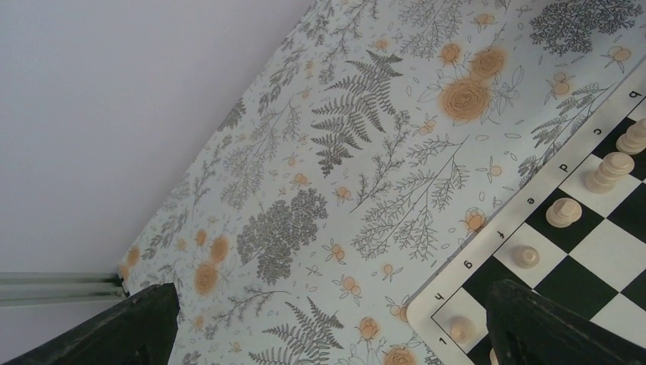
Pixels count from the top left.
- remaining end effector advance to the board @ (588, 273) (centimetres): 12
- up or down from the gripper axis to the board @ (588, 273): down
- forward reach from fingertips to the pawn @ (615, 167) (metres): 0.13
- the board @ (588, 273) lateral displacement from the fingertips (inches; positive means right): 8
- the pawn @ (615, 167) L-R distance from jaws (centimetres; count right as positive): 19
